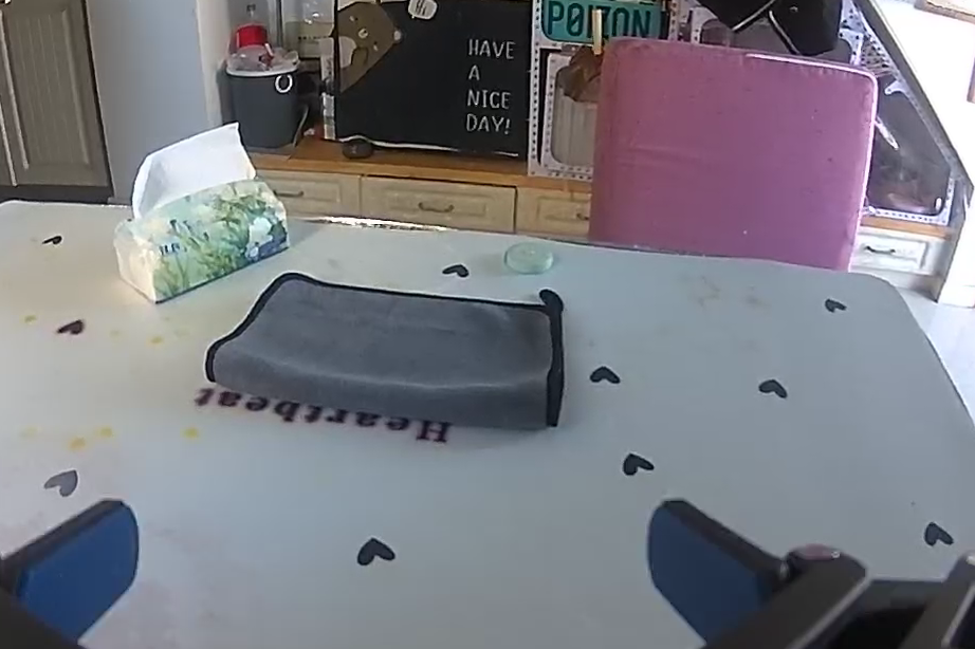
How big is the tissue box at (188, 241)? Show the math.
Actual span ≈ 19.1 cm
Opposite edges: (119, 271), (280, 203)
Span in pixels = sqrt((280 - 119)^2 + (271 - 203)^2) = 175 px
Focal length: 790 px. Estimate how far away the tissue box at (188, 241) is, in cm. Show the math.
Distance from the camera = focal length * actual span / span in pixels = 790 * 19.1 / 175 = 86.2 cm
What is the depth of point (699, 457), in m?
0.587
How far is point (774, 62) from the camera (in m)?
1.774
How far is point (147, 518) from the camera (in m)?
0.544
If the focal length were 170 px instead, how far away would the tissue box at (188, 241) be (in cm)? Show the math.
Distance from the camera = focal length * actual span / span in pixels = 170 * 19.1 / 175 = 18.6 cm
